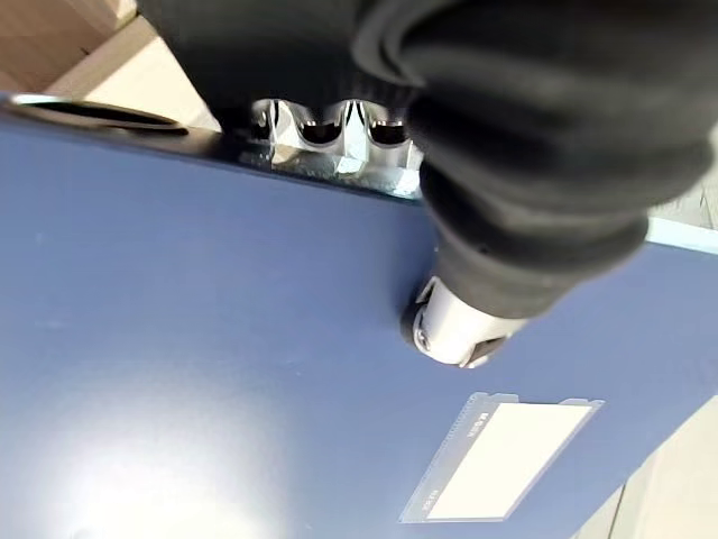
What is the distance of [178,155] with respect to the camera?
0.279 ft

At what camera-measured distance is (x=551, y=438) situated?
0.166 metres

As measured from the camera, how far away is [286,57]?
0.062m

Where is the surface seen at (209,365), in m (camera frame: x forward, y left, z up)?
(0.118, 0.055, -0.031)

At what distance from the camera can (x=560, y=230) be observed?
6.0 cm

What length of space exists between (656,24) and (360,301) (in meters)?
0.092

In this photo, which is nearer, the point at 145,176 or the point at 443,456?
the point at 145,176

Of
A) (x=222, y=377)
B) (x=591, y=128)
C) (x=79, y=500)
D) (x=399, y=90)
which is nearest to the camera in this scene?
(x=591, y=128)

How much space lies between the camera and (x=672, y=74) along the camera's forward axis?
0.042m

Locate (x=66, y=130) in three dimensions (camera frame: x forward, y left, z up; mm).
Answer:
(81, 72, 35)

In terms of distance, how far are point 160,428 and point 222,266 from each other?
0.244ft

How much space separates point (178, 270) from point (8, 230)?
42mm

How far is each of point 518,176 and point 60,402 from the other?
15.9 centimetres

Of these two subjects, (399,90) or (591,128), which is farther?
(399,90)

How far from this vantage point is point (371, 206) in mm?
99

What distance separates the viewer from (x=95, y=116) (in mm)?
88

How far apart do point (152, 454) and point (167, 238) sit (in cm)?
9.5

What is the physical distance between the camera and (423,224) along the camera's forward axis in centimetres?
10.2

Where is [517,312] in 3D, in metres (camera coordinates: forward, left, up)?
(0.082, -0.036, -0.008)

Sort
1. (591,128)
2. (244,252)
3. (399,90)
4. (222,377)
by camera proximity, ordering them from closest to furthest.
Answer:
1. (591,128)
2. (399,90)
3. (244,252)
4. (222,377)

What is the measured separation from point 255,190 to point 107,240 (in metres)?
0.044

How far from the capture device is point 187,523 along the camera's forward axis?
0.163 meters

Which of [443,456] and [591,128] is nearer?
[591,128]
